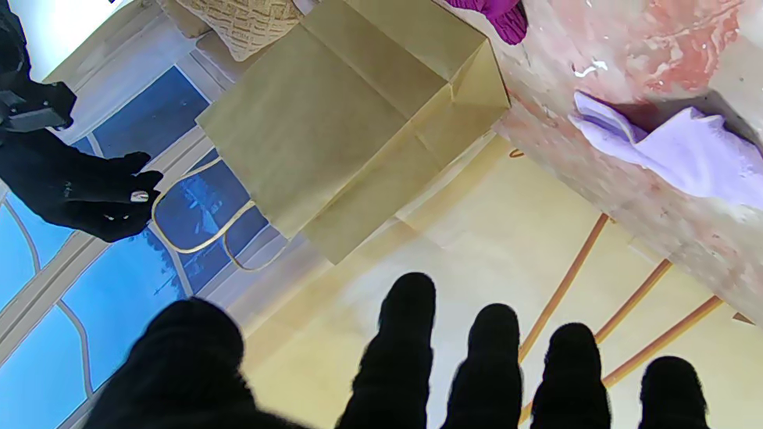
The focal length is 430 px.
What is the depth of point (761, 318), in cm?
39.6
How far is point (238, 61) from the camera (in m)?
0.826
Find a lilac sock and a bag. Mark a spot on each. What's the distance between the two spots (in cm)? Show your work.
Lilac sock: pixel (686, 160), depth ≈ 26.2 cm
Bag: pixel (349, 118), depth ≈ 42.0 cm
Offset in the image plane ≈ 25.7 cm
Depth offset = 42.0 − 26.2 = 15.8 cm
Distance = √(offset in the image plane² + depth offset²) = √(25.7² + 15.8²) = 30.2 cm
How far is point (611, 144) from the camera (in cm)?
32.4
